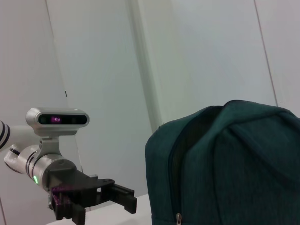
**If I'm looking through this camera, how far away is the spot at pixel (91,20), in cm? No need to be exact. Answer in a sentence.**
In this image, the depth of the spot at pixel (91,20) is roughly 142 cm.

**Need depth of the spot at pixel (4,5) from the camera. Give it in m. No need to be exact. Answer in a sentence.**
Measured from the camera, the spot at pixel (4,5) is 1.39 m away.

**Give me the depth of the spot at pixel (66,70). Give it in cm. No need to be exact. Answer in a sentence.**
The depth of the spot at pixel (66,70) is 142 cm.

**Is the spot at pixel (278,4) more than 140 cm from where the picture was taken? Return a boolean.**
False

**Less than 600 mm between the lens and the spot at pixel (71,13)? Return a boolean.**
False

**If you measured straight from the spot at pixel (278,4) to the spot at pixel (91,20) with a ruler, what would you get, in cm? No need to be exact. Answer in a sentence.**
Going straight from the spot at pixel (278,4) to the spot at pixel (91,20) covers 97 cm.

